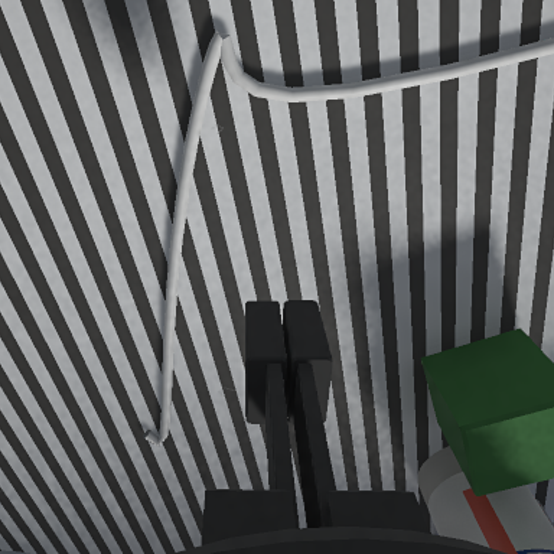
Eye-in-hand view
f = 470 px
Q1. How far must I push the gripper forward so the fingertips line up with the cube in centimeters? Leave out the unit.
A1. 1.9

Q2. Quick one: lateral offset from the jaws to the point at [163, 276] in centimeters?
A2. left by 4.1

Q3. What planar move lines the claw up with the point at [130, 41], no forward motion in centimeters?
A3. left by 4.5, then up by 6.8

